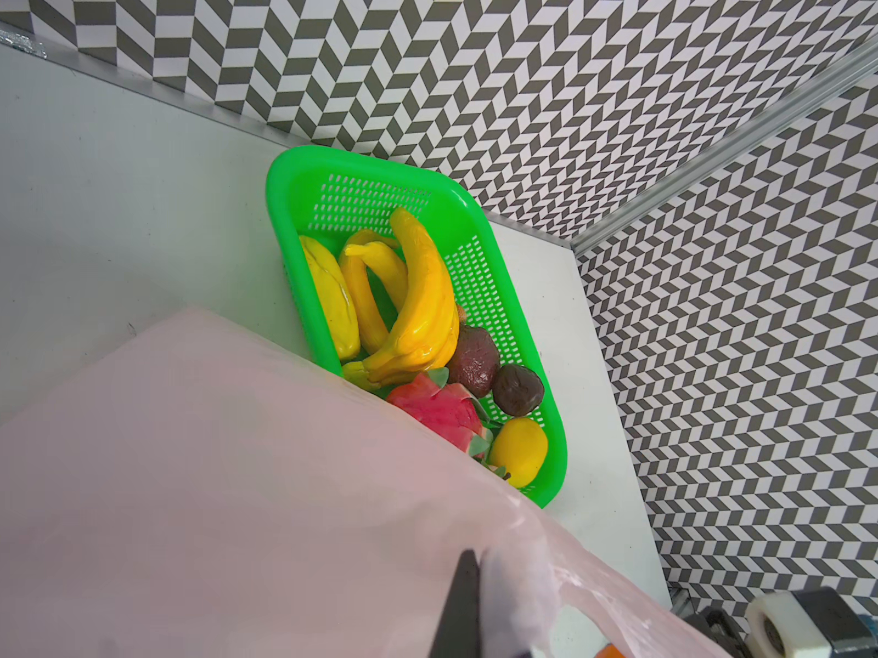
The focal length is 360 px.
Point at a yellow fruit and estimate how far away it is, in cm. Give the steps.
Pixel: (521, 444)
Edges: (507, 470), (536, 422)
Size in the image = √((536 − 507)² + (470 − 422)²) = 56 px
Actual size ≈ 6.1 cm
Distance = focal length × actual size / size in the image = 360 × 6.1 / 56 = 39.2 cm
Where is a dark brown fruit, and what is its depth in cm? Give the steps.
Pixel: (517, 382)
Edges: (494, 380), (541, 401)
Size in the image = √((541 − 494)² + (401 − 380)²) = 51 px
Actual size ≈ 5.7 cm
Distance = focal length × actual size / size in the image = 360 × 5.7 / 51 = 40.2 cm
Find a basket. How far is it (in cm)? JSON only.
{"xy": [334, 193], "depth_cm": 38.0}
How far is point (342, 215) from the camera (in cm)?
41.0
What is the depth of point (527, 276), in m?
0.682
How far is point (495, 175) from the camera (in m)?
0.592
